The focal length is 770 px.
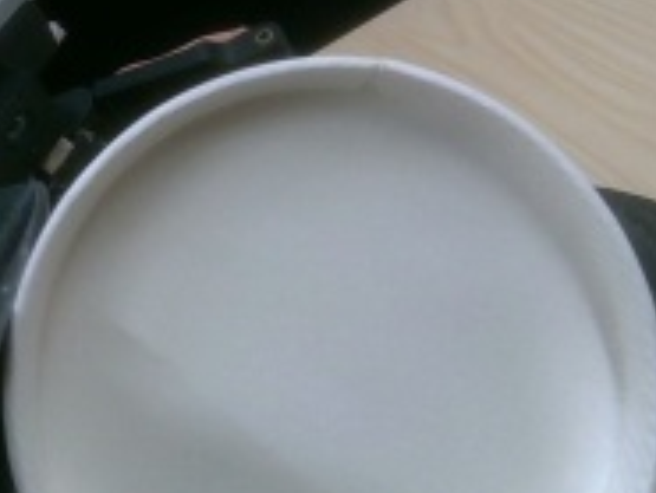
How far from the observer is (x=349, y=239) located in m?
0.073

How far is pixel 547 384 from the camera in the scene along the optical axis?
77 millimetres

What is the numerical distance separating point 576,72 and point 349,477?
0.347 metres

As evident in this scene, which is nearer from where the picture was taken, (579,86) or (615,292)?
(615,292)

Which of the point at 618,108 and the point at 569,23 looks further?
the point at 569,23

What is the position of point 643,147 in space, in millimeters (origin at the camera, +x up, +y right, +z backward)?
(42, 130, -335)

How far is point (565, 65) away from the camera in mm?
389

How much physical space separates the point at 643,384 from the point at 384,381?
24 millimetres

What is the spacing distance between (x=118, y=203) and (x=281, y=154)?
1.6cm

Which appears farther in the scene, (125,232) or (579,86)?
(579,86)

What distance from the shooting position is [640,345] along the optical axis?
7.6 cm

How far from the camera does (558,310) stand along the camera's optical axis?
77 mm

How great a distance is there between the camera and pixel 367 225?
0.074 metres

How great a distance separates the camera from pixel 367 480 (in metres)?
0.073

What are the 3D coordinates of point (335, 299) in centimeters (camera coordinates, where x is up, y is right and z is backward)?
(-0.5, 0.0, -7.4)

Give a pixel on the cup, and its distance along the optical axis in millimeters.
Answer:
(320,338), 73 millimeters

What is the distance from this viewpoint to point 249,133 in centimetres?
7.1

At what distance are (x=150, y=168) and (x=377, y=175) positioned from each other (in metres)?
0.021
